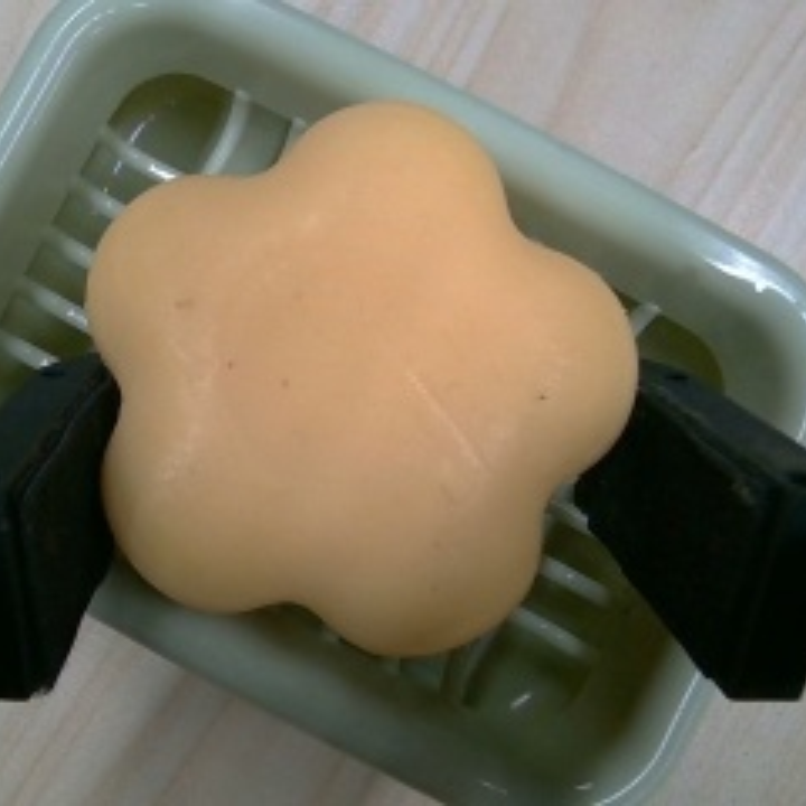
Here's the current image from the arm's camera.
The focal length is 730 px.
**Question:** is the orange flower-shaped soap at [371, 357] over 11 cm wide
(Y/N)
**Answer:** N

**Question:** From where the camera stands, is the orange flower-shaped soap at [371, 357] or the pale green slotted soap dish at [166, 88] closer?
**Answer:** The orange flower-shaped soap is the nearer one.

